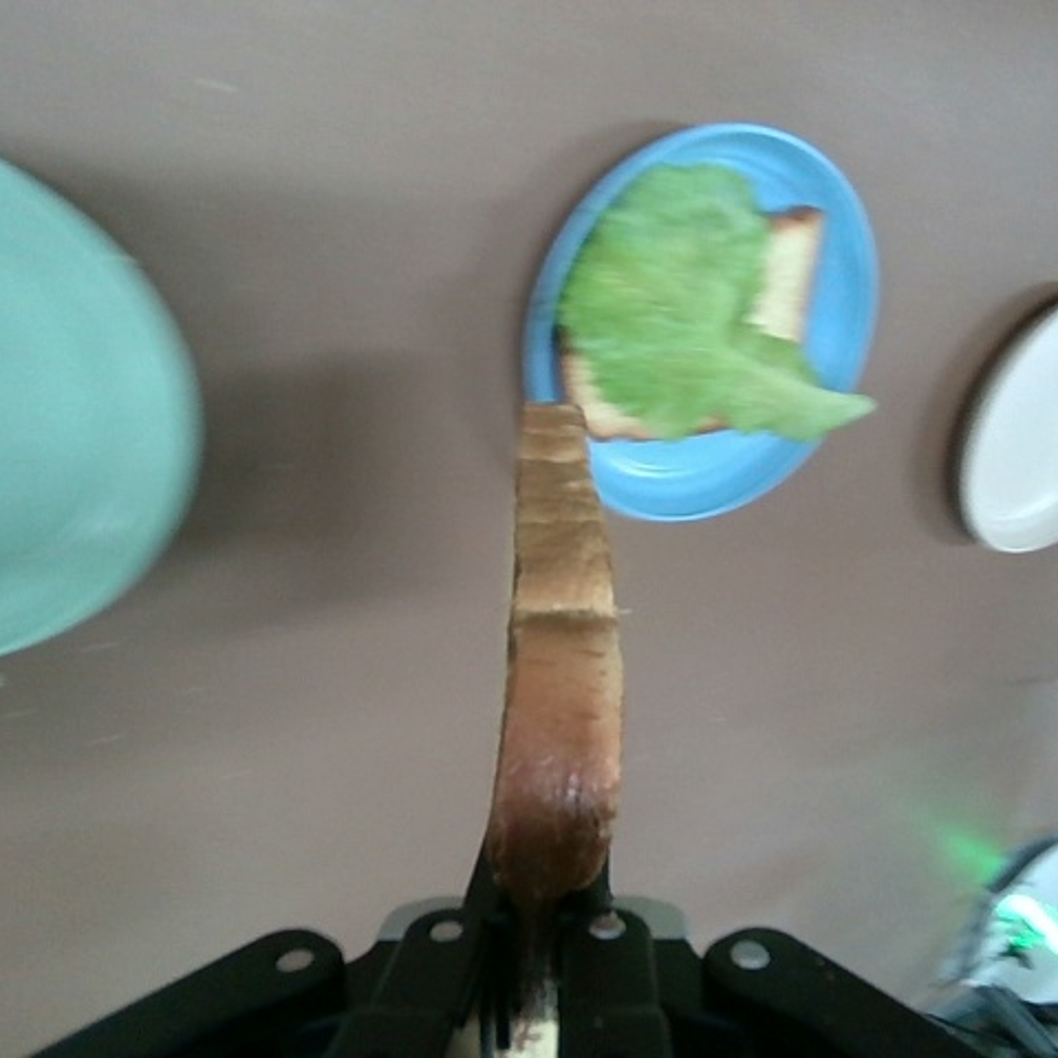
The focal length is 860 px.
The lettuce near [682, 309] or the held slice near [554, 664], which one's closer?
held slice
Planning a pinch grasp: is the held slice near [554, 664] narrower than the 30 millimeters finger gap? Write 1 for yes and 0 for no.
1
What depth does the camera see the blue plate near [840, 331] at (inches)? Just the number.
18.6
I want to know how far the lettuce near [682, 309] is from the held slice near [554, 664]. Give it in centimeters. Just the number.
28.4
